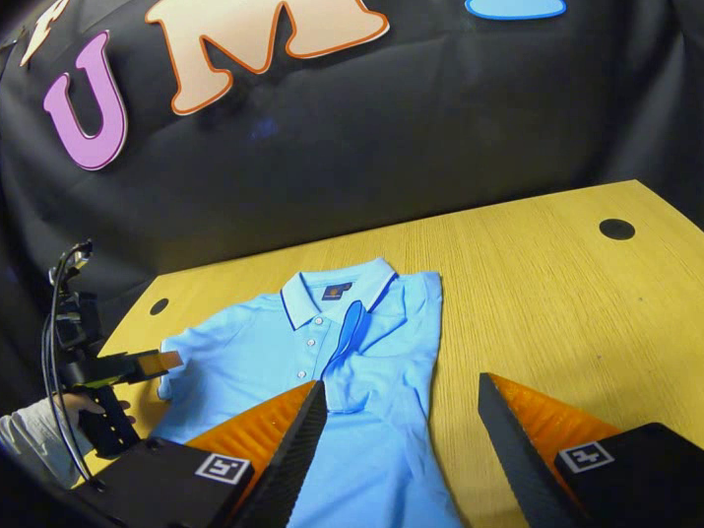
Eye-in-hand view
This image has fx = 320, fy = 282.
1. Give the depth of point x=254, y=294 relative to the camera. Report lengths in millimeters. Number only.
500
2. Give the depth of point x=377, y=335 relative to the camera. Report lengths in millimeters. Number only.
339
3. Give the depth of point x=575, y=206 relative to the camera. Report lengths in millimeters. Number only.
406
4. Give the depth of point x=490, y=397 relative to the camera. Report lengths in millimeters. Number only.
121
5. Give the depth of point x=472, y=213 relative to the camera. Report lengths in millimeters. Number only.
487
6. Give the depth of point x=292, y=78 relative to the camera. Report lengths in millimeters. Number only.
365
